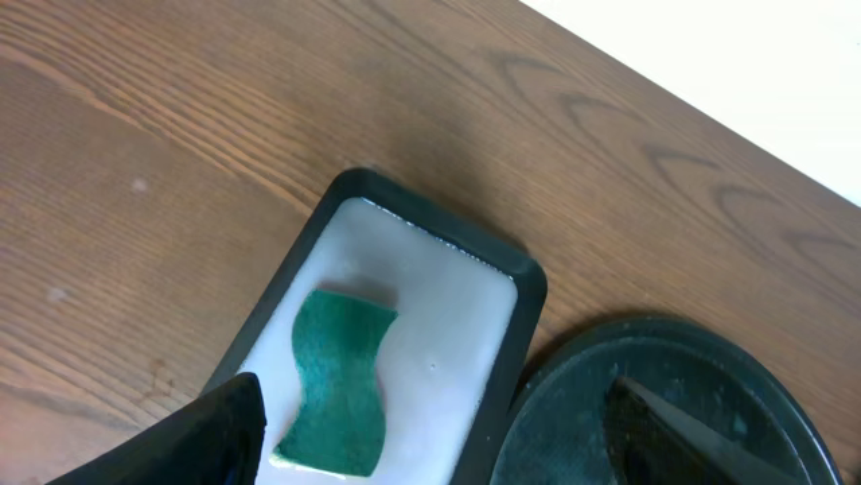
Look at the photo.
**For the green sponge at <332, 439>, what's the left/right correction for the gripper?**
6.4 cm left

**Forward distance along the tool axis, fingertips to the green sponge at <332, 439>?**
About 12.6 cm

